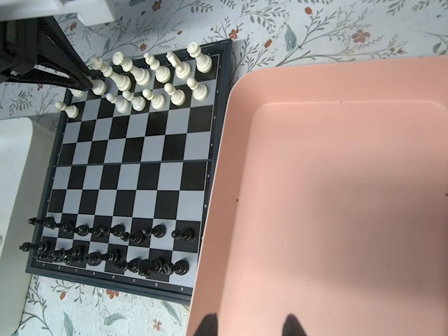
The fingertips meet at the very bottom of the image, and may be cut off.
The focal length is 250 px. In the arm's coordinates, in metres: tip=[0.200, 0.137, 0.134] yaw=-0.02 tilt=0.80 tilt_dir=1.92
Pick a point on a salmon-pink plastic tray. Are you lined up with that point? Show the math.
Salmon-pink plastic tray: pixel (350, 201)
Going straight down, the gripper lands at: (299, 291)
Offset right in the picture ≈ 0.047 m
Offset up in the picture ≈ 0.068 m
Picture right, in the arm's axes = (cos(yaw), sin(yaw)) = (cos(-0.02), sin(-0.02)) = (1.000, -0.020)
Picture up, in the arm's axes = (-sin(yaw), cos(yaw)) = (0.020, 1.000)
Move = offset right · picture right + offset up · picture up = 0.047 · (1.000, -0.020) + 0.068 · (0.020, 1.000) = (0.048, 0.067) m
Target = tip + move = (0.200, 0.137) + (0.048, 0.067) = (0.248, 0.204) m
Length of the move = √(0.048² + 0.067²) = 0.082 m
Lined up (within 0.02 m)? 0.082 ≥ 0.02, so no
